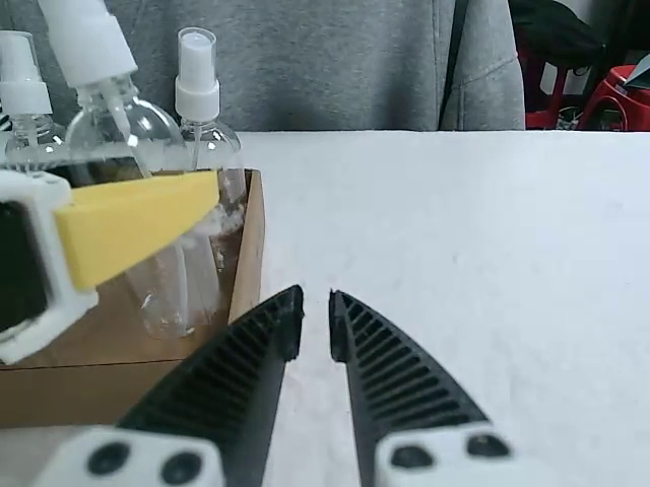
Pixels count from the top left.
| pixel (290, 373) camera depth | 260 mm |
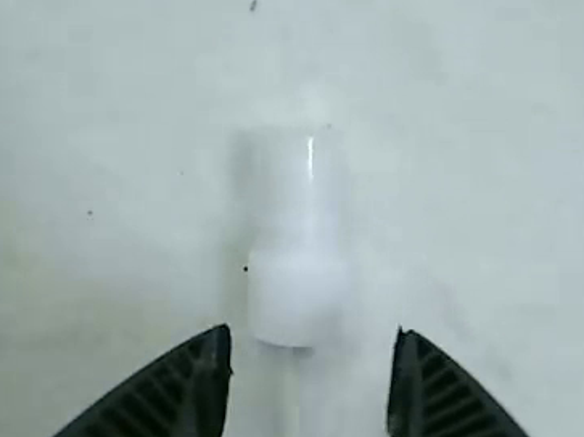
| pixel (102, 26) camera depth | 157 mm |
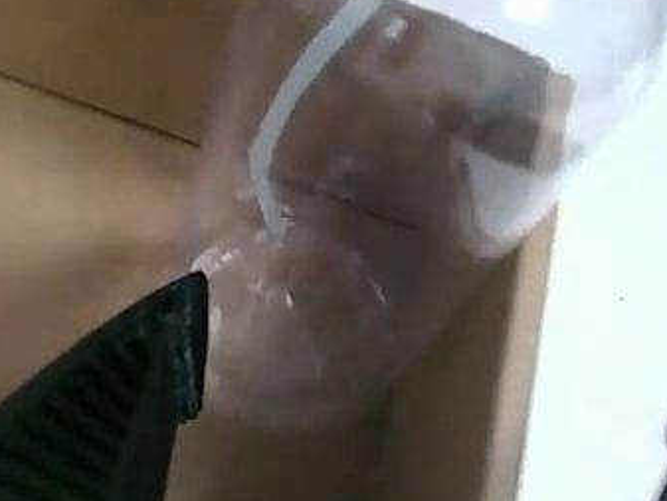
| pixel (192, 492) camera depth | 148 mm |
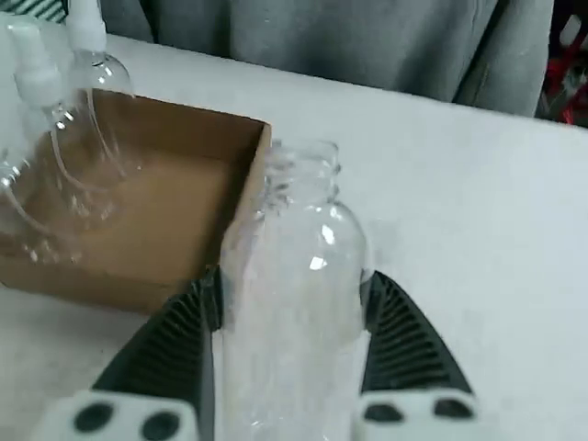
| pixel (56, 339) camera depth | 261 mm |
